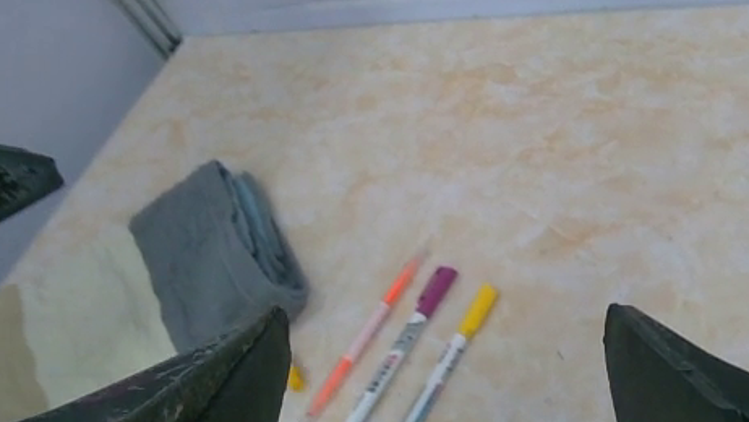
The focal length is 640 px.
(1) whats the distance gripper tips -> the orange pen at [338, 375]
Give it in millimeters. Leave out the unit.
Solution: 314
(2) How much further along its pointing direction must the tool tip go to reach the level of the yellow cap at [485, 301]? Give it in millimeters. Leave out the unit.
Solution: 169
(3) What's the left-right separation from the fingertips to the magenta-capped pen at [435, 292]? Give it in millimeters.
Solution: 17 left
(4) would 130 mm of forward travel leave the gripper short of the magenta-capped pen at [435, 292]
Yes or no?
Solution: yes
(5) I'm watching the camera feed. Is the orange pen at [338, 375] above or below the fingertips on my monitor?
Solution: below
